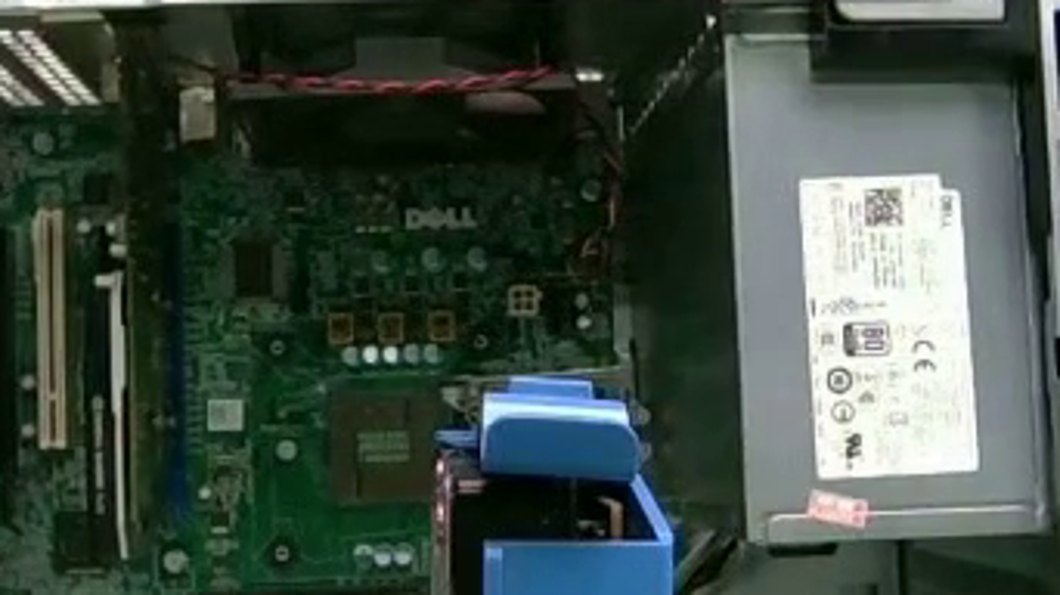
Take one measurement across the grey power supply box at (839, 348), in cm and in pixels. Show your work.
Real span ≈ 12.8 cm
Endpoints: (821, 32), (850, 533)
Apparent span = √((850 - 821)² + (533 - 32)²) = 502 px
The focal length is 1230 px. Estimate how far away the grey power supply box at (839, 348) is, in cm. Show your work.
Depth = focal length · real span / apparent span = 1230 · 12.8 / 502 = 31.4 cm
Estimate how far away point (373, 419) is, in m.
0.448
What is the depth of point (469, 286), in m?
0.453
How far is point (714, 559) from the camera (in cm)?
43.7
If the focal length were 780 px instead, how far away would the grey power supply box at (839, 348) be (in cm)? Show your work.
Depth = focal length · real span / apparent span = 780 · 12.8 / 502 = 19.9 cm
